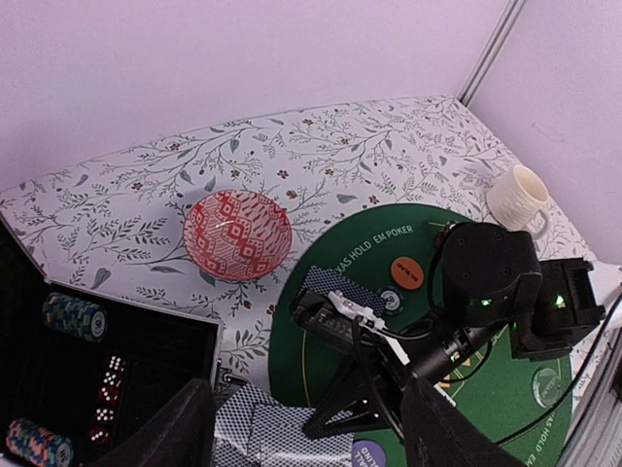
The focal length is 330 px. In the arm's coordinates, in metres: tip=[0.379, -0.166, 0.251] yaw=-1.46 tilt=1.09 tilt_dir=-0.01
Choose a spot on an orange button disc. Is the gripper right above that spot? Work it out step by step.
Orange button disc: at (406, 272)
Spot straight below the gripper: (257, 423)
Error right in the picture ≈ 0.186 m
Error up in the picture ≈ 0.190 m
Picture right, in the arm's axes = (cos(yaw), sin(yaw)) = (cos(-1.46), sin(-1.46)) = (0.111, -0.994)
Picture up, in the arm's axes = (-sin(yaw), cos(yaw)) = (0.994, 0.111)
Move = error right × picture right + error up × picture up = 0.186 × (0.111, -0.994) + 0.190 × (0.994, 0.111) = (0.210, -0.164) m
Target = tip + move = (0.379, -0.166) + (0.210, -0.164) = (0.589, -0.330) m
Distance to move = √(0.210² + (-0.164)²) = 0.266 m
Lined up (within 0.02 m)? 0.266 ≥ 0.02, so no
